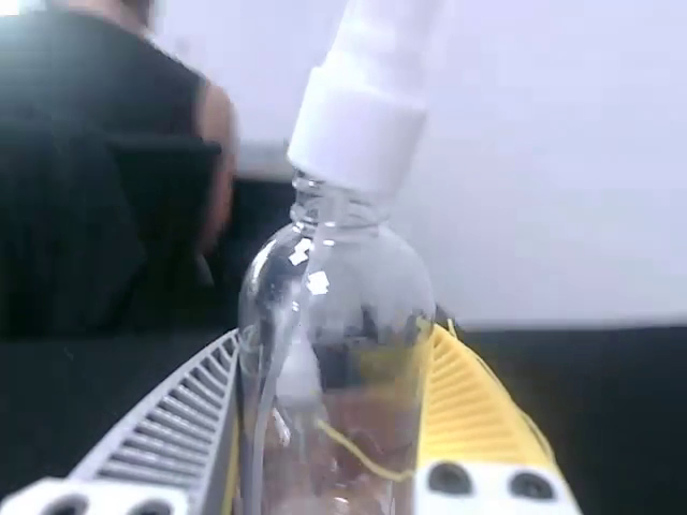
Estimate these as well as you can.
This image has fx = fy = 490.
Can you tell how far the held bottle seen at (334, 302) is from the camera? Round it. Answer in a sentence.
Answer:
Looking through the camera, the held bottle seen at (334, 302) is about 9 centimeters away.
quick check: the surface at (312, 117) or the surface at (588, 206) closer to cam? Answer in a sentence.
Answer:
Of the two, the surface at (312, 117) and the surface at (588, 206), the one nearest the camera is the surface at (312, 117).
Compute the depth of the surface at (289, 284) in camera coordinates. Round it. Answer in a sentence.
Answer:
Measured from the camera, the surface at (289, 284) is 10 centimeters away.
please estimate depth for the surface at (531, 150)
Round it. Answer in a sentence.
Answer:
From the lens, the surface at (531, 150) is about 100 centimeters away.
What's the camera depth reading for the surface at (389, 102)? Round it. Answer in a sentence.
Answer:
Measured from the camera, the surface at (389, 102) is 8 centimeters away.
